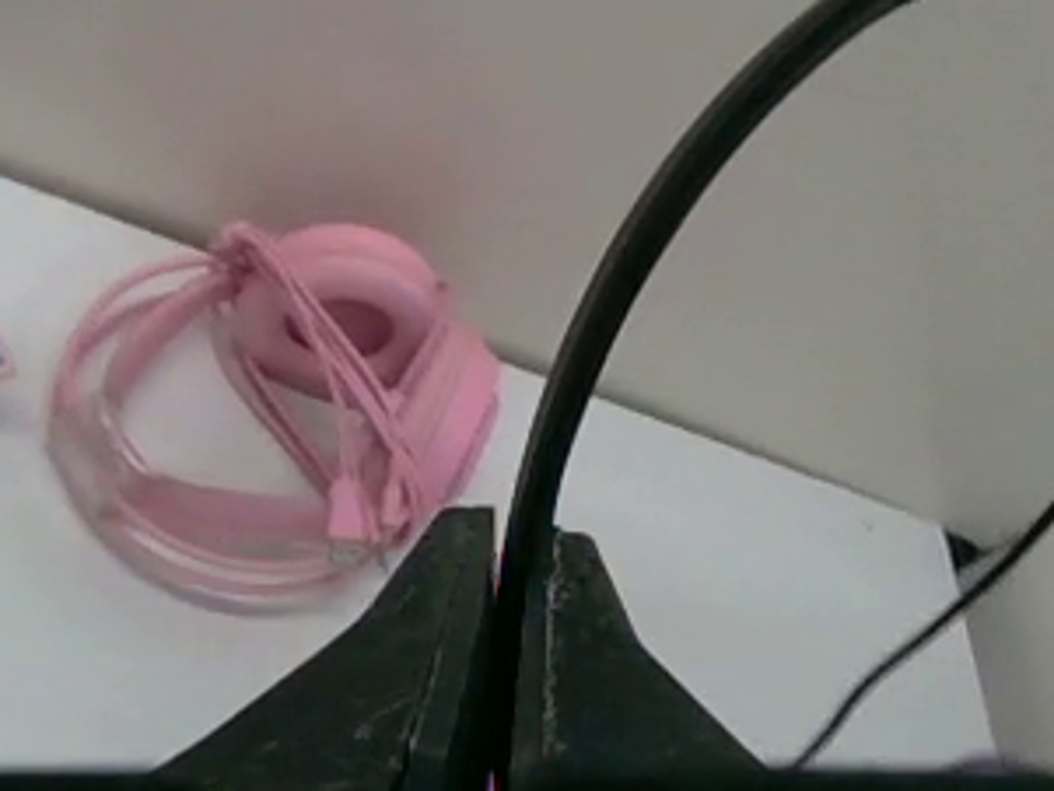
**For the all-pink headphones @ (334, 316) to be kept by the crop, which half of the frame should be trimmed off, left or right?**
Right.

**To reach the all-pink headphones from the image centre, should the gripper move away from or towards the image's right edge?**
Away from.

